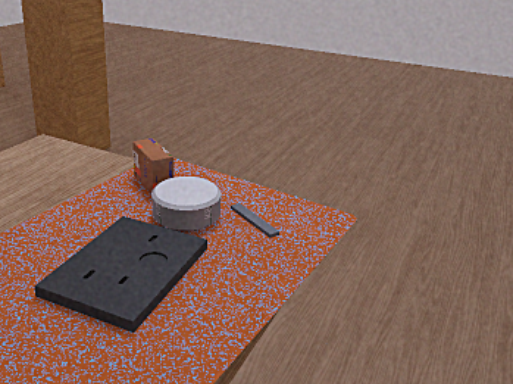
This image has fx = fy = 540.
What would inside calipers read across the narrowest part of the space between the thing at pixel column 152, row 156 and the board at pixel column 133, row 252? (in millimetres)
77mm.
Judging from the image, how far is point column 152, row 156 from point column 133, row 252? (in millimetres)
165mm.
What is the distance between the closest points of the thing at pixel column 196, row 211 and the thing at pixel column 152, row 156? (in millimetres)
19mm.
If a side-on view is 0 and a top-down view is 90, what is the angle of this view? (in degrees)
27 deg.
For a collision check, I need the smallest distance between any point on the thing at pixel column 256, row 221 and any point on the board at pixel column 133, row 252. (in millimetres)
75mm.
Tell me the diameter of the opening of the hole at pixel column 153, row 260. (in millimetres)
30mm.
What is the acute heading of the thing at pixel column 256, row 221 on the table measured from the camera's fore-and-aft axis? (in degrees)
39 deg.
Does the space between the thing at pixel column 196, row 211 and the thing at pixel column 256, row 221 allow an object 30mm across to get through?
No.
